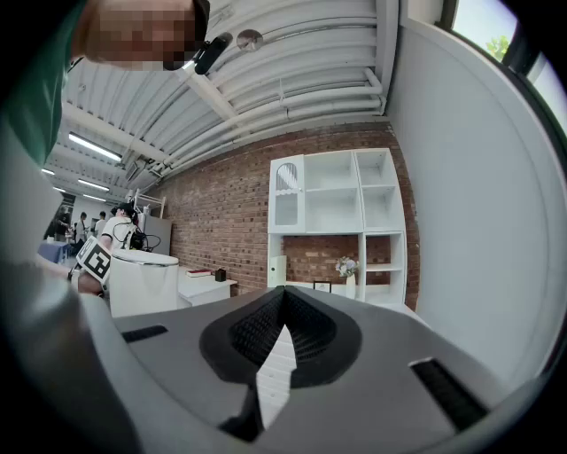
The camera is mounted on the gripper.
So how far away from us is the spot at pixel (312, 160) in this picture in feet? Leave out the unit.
3.7
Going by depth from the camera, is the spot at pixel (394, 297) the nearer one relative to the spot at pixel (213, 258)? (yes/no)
yes
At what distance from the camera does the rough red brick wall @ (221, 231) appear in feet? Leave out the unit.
5.6
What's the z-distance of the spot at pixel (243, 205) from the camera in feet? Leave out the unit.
5.4
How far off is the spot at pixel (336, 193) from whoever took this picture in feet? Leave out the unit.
3.5
